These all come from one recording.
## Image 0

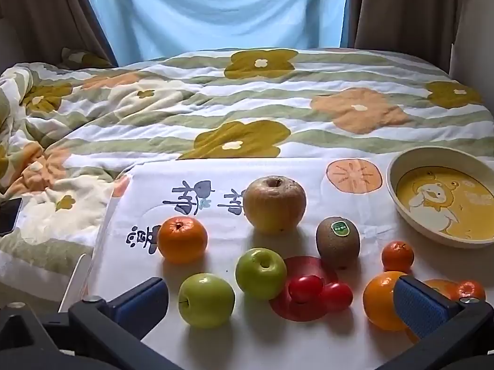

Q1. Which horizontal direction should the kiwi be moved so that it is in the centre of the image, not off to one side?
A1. Left

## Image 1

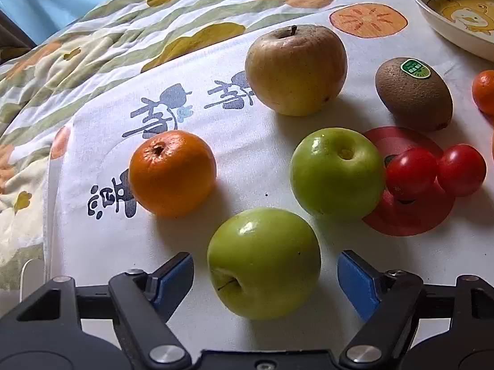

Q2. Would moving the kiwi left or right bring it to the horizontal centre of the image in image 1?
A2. Left

